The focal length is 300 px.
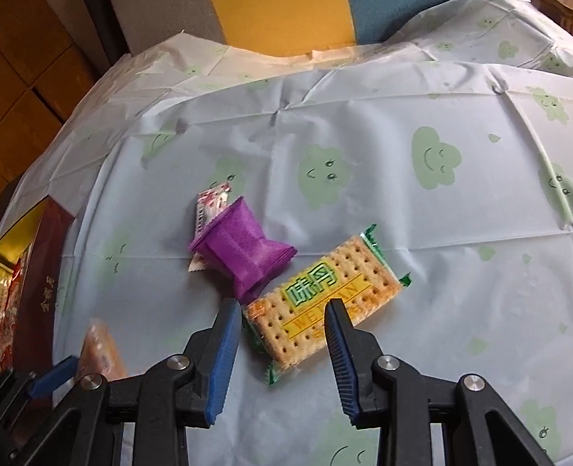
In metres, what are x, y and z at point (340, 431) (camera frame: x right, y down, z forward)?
(0.033, 0.118, 0.145)

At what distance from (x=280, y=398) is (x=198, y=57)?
2.484 feet

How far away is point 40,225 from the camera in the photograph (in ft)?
0.862

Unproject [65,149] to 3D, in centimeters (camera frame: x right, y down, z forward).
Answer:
(-46.3, -17.4, 47.5)

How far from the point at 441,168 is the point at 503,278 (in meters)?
0.102

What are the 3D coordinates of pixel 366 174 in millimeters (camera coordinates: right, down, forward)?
(65, -48, 232)

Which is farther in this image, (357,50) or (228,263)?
(357,50)

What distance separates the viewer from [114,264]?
0.842 ft

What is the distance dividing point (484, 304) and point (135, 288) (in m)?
0.275

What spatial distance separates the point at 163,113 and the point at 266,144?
20.0cm

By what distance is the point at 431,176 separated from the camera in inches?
8.41

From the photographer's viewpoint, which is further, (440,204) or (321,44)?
(321,44)

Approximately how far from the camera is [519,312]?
14.4 cm

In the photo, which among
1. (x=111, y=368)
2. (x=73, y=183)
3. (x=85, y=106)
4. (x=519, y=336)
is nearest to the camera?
(x=519, y=336)

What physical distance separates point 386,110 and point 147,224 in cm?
26.2

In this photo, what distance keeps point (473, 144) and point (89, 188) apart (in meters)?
0.464

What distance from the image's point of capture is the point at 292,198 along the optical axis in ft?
0.787

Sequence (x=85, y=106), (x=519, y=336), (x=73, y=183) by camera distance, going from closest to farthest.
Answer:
(x=519, y=336) < (x=73, y=183) < (x=85, y=106)

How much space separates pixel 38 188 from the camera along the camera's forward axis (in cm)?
45.5

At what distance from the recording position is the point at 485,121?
222 millimetres

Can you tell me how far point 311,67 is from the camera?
0.646 m

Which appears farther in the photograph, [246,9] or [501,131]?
[246,9]

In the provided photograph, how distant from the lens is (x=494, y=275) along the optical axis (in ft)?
0.534
